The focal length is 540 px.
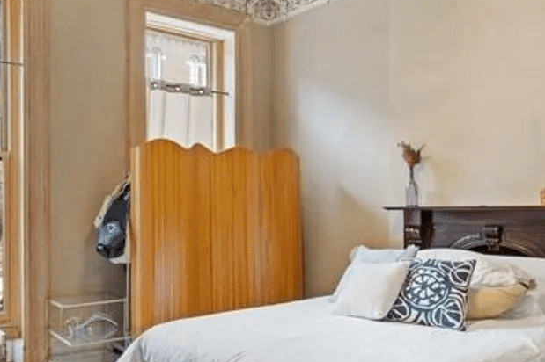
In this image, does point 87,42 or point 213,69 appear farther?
point 213,69

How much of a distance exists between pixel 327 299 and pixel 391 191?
118cm

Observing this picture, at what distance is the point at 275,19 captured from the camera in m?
5.65

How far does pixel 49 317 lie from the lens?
3.90 metres

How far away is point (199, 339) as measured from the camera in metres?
2.47

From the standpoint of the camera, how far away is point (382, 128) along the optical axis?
4.62 meters

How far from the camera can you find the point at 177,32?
5.15 m

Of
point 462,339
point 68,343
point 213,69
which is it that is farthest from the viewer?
point 213,69

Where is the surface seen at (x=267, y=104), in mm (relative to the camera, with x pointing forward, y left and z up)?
(5635, 94, 765)

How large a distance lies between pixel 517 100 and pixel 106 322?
3368 millimetres

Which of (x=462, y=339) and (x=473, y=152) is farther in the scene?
(x=473, y=152)

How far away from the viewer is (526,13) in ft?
12.1

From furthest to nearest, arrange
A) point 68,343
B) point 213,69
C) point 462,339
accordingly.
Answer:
point 213,69 > point 68,343 > point 462,339

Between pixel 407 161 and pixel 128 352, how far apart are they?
8.41ft

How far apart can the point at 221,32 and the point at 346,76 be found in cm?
134

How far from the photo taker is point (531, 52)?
3666 mm

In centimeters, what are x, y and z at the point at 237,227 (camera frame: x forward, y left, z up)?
(443, 32, -40)

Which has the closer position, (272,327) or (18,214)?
(272,327)

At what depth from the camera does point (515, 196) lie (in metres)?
3.69

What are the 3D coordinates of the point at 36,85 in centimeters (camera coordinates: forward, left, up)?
(392, 179, 71)

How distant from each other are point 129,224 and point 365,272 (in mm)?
1771

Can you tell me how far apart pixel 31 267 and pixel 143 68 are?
6.24ft

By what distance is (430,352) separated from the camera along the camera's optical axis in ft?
7.58
